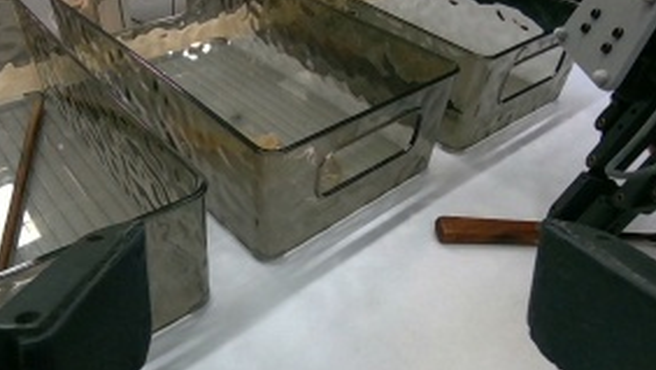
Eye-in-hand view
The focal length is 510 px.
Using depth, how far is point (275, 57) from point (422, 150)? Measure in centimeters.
18.2 cm

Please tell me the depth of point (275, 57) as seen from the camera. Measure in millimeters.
450 mm

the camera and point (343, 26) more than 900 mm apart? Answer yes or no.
no

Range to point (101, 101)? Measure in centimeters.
28.0 cm

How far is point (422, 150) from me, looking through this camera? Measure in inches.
13.1 in

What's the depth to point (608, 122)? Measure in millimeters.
296 mm

